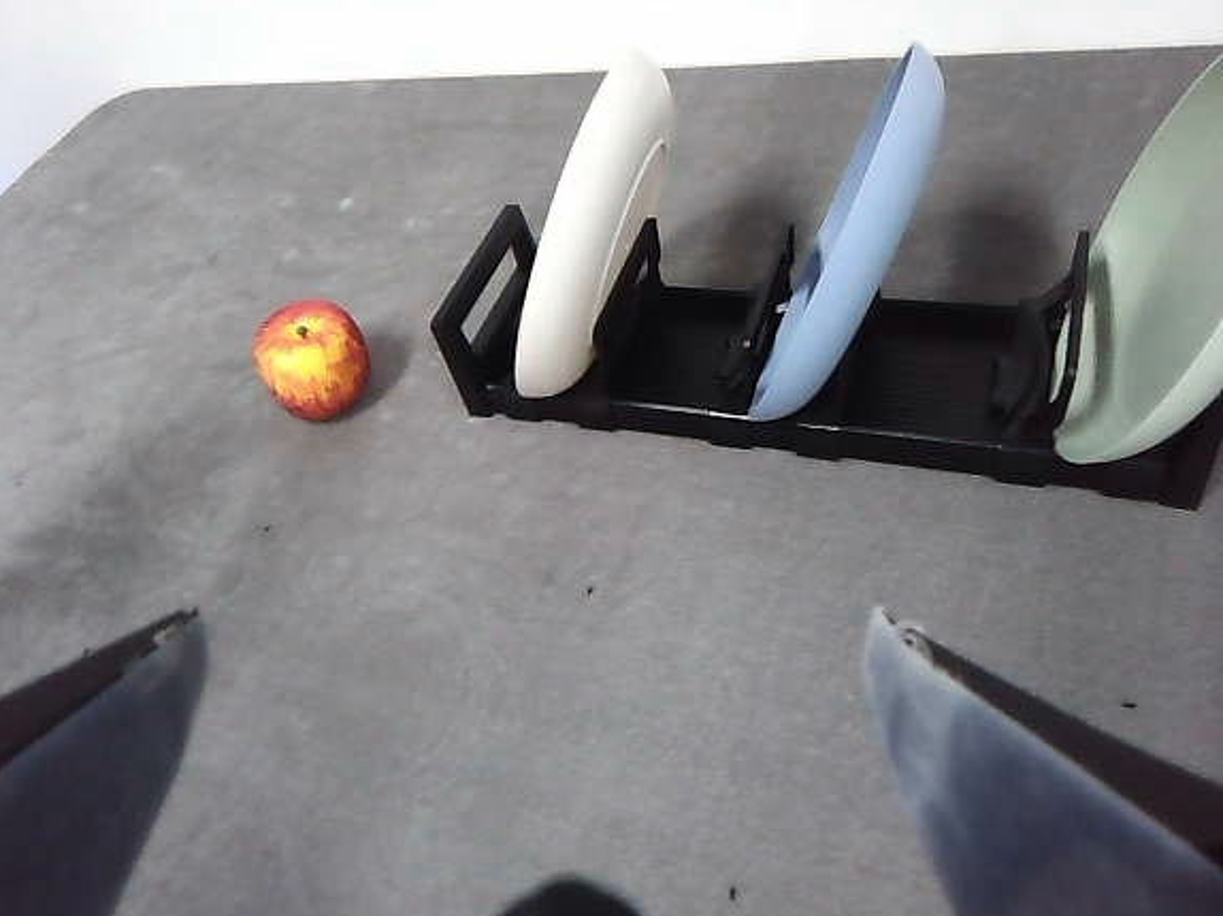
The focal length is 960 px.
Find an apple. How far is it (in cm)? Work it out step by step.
Location: (312, 356)
Edges: (281, 310), (346, 407)
Apparent size = √((346 − 281)² + (407 − 310)²) = 117 px
True size ≈ 7.4 cm
Distance = focal length × true size ÷ apparent size = 960 × 7.4 ÷ 117 = 60.7 cm
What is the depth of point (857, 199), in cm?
39.1
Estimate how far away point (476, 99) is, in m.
0.861
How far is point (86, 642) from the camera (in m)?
0.564
